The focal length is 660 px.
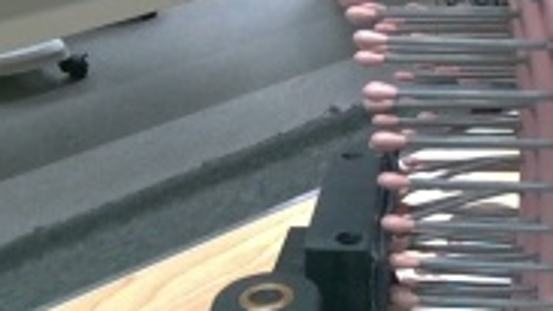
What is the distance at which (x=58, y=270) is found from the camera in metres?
1.271

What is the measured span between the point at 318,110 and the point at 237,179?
27.3 centimetres

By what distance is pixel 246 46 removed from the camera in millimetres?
1812

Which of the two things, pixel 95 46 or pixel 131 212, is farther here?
pixel 95 46

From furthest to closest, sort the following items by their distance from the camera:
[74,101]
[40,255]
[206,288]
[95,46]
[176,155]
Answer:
[95,46] → [74,101] → [176,155] → [40,255] → [206,288]

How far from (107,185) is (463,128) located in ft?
4.575

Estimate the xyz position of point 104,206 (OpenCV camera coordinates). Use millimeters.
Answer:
(-328, 102, 1385)

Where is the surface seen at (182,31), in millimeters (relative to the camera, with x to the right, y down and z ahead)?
(-249, -346, 1925)

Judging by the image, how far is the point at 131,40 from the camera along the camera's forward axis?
1.932 metres

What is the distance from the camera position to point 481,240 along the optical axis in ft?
0.280

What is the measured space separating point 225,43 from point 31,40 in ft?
2.134

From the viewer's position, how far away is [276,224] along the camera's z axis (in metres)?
0.385

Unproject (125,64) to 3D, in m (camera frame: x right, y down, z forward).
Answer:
(-0.379, -0.236, 1.824)

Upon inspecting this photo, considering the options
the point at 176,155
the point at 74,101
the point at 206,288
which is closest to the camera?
the point at 206,288

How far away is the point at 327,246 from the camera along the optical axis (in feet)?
0.266

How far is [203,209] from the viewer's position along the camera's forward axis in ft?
4.365

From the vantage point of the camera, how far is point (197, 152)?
4.838ft

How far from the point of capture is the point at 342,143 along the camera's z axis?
4.653ft

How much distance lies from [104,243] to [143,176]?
0.604 feet

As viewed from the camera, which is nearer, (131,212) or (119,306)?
(119,306)

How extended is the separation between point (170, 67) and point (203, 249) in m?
1.442

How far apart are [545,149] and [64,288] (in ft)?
4.082
